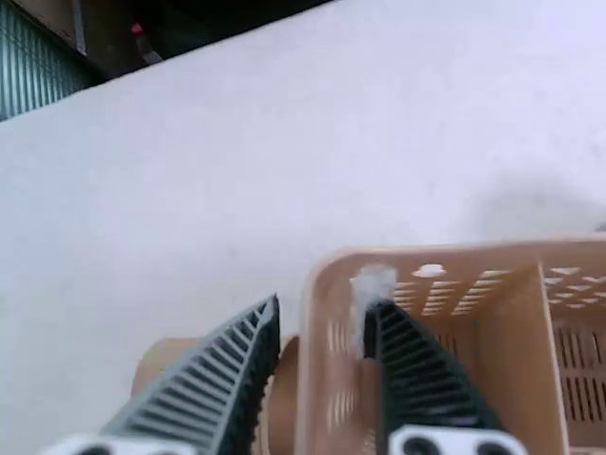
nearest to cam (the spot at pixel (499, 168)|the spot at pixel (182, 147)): The spot at pixel (499, 168).
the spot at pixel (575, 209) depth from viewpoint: 27.2 cm.
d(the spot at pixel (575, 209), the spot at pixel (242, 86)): 24.9 cm.
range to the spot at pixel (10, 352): 30.6 cm.
